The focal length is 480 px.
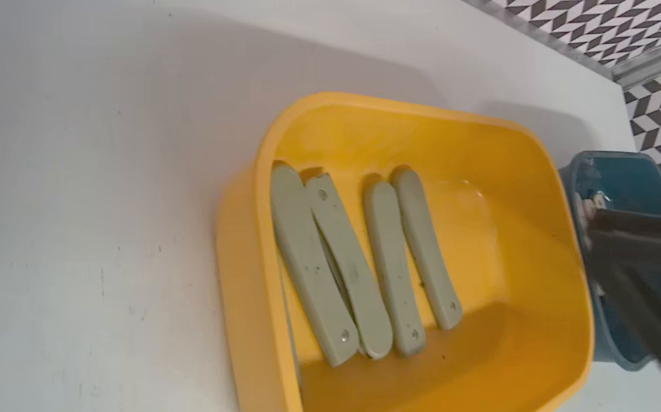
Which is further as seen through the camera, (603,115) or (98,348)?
(603,115)

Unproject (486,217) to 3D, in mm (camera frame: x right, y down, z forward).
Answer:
(128, 8, 378)

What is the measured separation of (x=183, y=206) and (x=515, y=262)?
0.833 ft

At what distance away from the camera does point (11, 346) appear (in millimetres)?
185

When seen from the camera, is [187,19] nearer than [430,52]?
Yes

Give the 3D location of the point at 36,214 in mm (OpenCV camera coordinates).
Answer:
(-113, 3, 199)

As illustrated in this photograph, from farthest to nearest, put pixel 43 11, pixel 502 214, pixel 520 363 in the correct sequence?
pixel 502 214, pixel 520 363, pixel 43 11

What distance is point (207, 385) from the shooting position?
224mm

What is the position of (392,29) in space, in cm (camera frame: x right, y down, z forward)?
(5.1, -12.8, 36.4)

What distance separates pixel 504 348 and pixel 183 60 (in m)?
0.284

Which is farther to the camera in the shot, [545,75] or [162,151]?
[545,75]

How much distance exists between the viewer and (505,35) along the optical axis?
473 mm

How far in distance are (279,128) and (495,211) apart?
239 mm

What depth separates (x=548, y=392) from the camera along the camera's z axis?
29.4cm

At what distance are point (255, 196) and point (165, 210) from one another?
0.221ft

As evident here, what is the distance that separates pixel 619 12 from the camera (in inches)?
21.79

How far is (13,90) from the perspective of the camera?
204 mm

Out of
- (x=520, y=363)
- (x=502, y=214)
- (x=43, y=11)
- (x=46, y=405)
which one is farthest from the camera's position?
(x=502, y=214)

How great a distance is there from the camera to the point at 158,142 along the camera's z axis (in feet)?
0.770

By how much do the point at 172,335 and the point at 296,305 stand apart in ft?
0.215

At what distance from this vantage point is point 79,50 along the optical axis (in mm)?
223

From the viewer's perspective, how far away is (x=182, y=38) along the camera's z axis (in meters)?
0.256

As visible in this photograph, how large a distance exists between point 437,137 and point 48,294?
214mm
